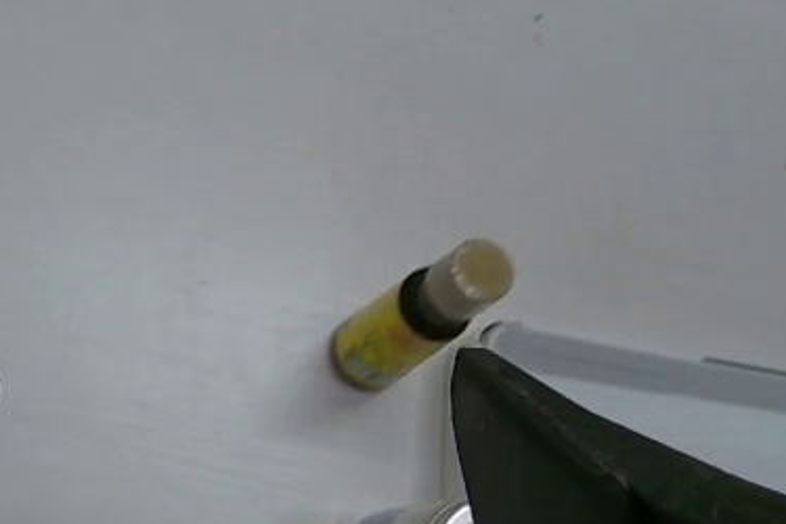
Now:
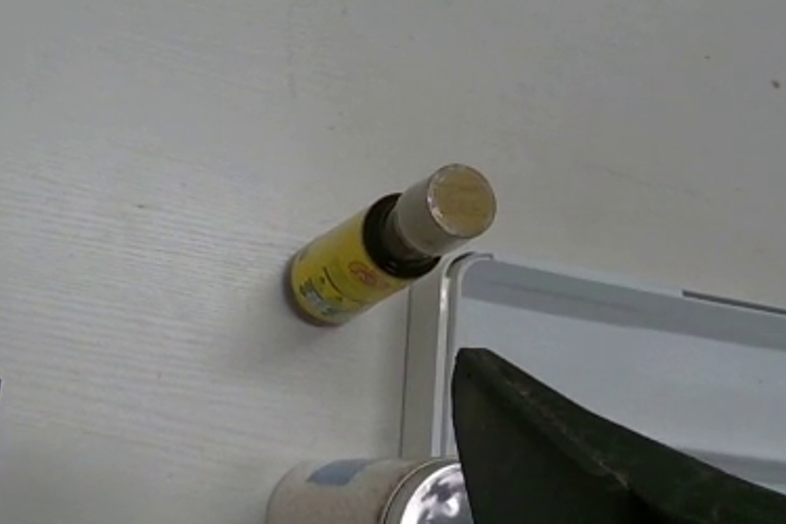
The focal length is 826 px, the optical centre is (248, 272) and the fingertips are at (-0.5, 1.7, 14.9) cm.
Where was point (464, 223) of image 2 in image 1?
[485, 287]
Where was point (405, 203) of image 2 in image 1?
[434, 273]
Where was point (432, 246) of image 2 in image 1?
[460, 310]
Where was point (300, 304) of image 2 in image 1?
[346, 370]
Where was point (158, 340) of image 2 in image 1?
[216, 403]
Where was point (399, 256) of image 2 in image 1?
[431, 321]
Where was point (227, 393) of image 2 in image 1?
[280, 452]
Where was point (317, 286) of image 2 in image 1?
[360, 352]
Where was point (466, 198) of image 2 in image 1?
[487, 266]
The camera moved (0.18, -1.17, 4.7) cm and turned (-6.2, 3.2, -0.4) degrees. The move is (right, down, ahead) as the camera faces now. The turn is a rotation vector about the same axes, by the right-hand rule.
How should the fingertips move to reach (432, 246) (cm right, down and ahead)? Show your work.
Same point in image 1: (460, 310)
Lens distortion: small
Without the rotation = (460, 310) rotated by (6.2, -3.2, 0.4) degrees = (412, 222)
Disparity in y = 222 - 246 = -24 px
Pixels from centre = 222 - 272 = -50 px
Depth = (focal length * move down - pixels from centre * move ahead) / disparity = (826 * (-1.17) - (-50) * 4.7) / (-24) = (-966.42 - (-235)) / (-24) = -731.42 / (-24) = 30.5 cm
Right of the camera = (x - centre x) * depth / focal length = (432 - 248) * 30.5 / 826 = 6.8 cm
Down from the camera = (y - centre y) * depth / focal length = (246 - 272) * 30.5 / 826 = -1.0 cm
From the fingertips = (right, down, depth) - fingertips = (6.8, -1.0, 30.5) - (-0.5, 1.7, 14.9) = (7.3, -2.7, 15.6) cm
Would the fingertips close on that exact spot? no
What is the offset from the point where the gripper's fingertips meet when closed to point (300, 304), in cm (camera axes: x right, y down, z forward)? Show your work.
Same point in image 1: (346, 370)
Lens distortion: small
Without the rotation = (346, 370) rotated by (6.2, -3.2, 0.4) degrees = (299, 280)
Disparity in y = 280 - 304 = -24 px
Pixels from centre = 280 - 272 = 8 px
Depth = (focal length * move down - pixels from centre * move ahead) / disparity = (826 * (-1.17) - 8 * 4.7) / (-24) = (-966.42 - 37.6) / (-24) = -1004.02 / (-24) = 41.8 cm
Right of the camera = (x - centre x) * depth / focal length = (300 - 248) * 41.8 / 826 = 2.6 cm
Down from the camera = (y - centre y) * depth / focal length = (304 - 272) * 41.8 / 826 = 1.6 cm
From the fingertips = (right, down, depth) - fingertips = (2.6, 1.6, 41.8) - (-0.5, 1.7, 14.9) = (3.1, -0.1, 26.9) cm
Would the fingertips close on that exact spot? no
